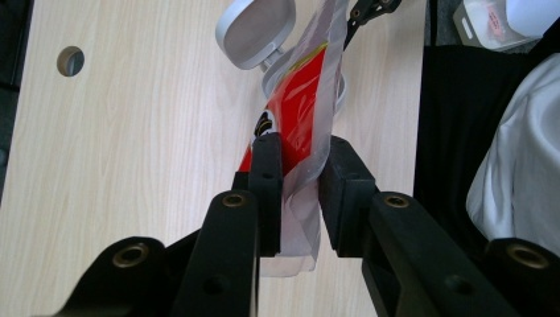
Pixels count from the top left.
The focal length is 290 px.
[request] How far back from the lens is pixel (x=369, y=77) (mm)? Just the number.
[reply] 369
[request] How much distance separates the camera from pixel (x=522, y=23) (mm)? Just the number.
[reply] 796
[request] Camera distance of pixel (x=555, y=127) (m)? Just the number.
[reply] 0.320
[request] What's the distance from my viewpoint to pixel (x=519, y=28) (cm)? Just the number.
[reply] 79.5
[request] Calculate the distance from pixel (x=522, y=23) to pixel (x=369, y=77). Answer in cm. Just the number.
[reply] 75.7
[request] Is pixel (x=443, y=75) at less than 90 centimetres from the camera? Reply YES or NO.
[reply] YES
